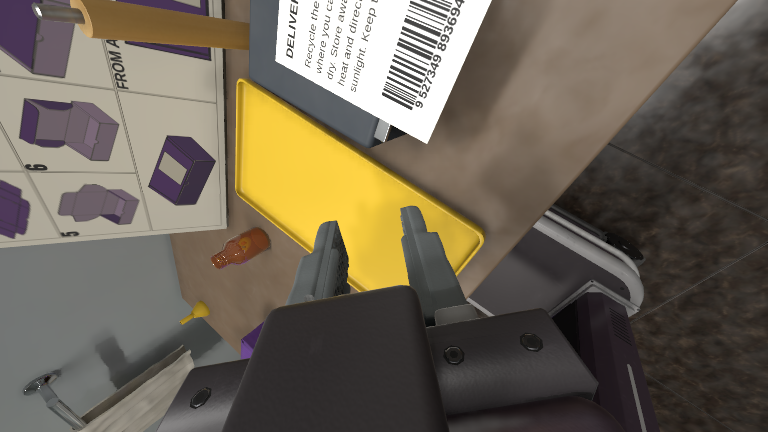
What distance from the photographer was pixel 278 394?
40mm

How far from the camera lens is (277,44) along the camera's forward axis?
169 millimetres

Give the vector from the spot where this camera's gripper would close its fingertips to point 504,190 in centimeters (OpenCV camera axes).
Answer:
(9.9, -3.0, 5.2)

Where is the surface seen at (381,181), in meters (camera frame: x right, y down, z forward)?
(-0.002, -0.033, 0.259)

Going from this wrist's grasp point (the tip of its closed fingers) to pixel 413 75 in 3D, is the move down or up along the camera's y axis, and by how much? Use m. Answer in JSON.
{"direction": "up", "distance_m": 0.080}

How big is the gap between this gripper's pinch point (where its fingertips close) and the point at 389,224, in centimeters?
11.8

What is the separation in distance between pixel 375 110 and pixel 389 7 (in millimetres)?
47

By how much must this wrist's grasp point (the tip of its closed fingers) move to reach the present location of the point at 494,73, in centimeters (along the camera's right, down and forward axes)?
(8.0, -10.6, 2.4)

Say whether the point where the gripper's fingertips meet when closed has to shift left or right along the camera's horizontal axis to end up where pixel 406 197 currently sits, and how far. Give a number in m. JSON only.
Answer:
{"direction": "right", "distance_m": 0.027}

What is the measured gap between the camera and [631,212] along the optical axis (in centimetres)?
82.7

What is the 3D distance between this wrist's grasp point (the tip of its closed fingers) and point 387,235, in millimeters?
125

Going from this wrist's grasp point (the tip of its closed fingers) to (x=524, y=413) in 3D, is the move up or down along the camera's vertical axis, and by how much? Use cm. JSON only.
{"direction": "down", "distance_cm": 2.6}

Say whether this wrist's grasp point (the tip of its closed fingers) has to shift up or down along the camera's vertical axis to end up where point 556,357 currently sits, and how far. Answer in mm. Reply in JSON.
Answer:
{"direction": "down", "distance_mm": 20}

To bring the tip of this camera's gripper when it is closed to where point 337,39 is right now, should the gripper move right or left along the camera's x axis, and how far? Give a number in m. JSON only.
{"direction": "left", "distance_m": 0.019}

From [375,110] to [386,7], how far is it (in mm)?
47

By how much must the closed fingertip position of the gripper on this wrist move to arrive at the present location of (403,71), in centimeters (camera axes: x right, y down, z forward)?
(1.6, -8.3, -2.1)

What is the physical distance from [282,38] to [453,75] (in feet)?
0.359

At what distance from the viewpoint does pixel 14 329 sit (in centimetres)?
48.0

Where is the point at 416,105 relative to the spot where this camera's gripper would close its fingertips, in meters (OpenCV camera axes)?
(0.023, -0.068, -0.017)

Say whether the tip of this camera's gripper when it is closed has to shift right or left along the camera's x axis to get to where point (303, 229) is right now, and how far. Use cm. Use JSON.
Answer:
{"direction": "left", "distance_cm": 9.7}
